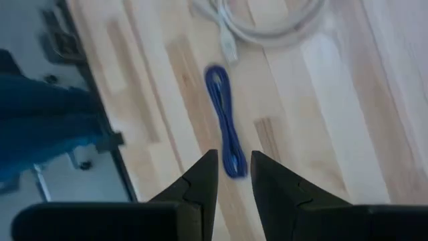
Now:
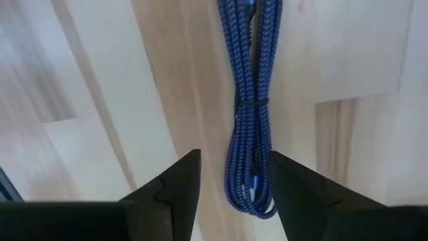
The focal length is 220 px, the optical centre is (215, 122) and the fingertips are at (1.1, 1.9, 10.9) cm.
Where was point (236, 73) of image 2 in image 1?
[217, 112]
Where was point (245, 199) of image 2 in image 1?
[231, 172]
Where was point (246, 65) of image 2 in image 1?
[220, 110]
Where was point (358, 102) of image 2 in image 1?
[270, 119]
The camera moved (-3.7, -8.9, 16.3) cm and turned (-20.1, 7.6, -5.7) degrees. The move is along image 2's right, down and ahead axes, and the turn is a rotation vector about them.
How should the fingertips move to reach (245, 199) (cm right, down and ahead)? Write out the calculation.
Same point in image 1: (231, 172)
Lens distortion: small
With the camera's turn undone = (231, 172) rotated by (20.1, -7.6, 5.7) degrees = (200, 94)
Disparity in y = 94 − 199 = -105 px
Pixels from centre = 94 − 122 = -28 px
Depth = (focal length × move down − pixels from centre × move ahead) / disparity = (220 × (-8.9) − (-28) × 16.3) / (-105) = (-1958 − (-456.4)) / (-105) = -1501.6 / (-105) = 14.3 cm
Right of the camera = (x − centre x) × depth / focal length = (245 − 215) × 14.3 / 220 = 1.9 cm
Down from the camera = (y − centre y) × depth / focal length = (199 − 122) × 14.3 / 220 = 5.0 cm
From the fingertips = (right, down, depth) − fingertips = (1.9, 5.0, 14.3) − (1.1, 1.9, 10.9) = (0.8, 3.1, 3.4) cm
Between the fingers? no
